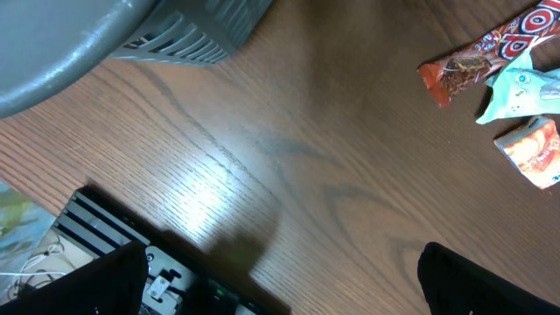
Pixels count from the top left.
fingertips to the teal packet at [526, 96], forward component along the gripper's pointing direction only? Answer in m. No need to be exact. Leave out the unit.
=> 0.21
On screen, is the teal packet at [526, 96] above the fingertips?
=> yes
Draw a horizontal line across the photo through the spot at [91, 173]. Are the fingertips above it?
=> no
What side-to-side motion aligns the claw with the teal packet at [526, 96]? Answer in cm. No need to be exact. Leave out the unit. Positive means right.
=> +25
